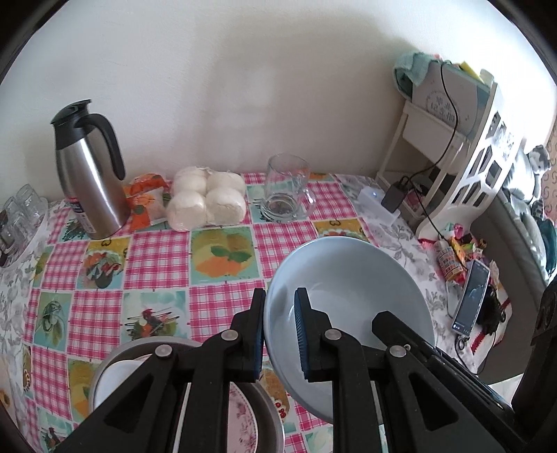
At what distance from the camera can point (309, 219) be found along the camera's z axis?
0.451m

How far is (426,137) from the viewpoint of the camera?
1.385 feet

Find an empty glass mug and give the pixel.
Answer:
[285, 188]

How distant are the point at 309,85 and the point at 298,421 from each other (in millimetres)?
645

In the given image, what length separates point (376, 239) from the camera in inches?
17.41

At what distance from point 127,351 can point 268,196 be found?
347mm

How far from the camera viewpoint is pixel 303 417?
21.2 centimetres

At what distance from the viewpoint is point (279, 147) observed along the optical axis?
0.533 meters

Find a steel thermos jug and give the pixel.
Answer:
(89, 174)

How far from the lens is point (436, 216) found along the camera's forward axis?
410 millimetres

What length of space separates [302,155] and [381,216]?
27.2 cm

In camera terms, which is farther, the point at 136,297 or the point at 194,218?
the point at 194,218

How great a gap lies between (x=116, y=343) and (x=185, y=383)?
11.26 inches

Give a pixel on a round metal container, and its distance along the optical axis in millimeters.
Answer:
(272, 408), 179 millimeters

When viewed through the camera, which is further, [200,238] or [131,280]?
[200,238]

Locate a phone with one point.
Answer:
(470, 300)

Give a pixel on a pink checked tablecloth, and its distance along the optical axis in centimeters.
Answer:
(157, 254), 33.7 centimeters

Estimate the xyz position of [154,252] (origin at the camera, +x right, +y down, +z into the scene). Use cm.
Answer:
(-22.1, 2.3, 33.9)

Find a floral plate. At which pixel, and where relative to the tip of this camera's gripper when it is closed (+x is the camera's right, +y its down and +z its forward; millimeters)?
(242,415), offset (-39, 162, 48)

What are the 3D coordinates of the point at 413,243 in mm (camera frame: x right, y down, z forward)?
(336, 8, 455)

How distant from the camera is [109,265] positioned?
0.305 metres

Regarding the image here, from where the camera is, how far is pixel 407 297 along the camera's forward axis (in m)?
0.130
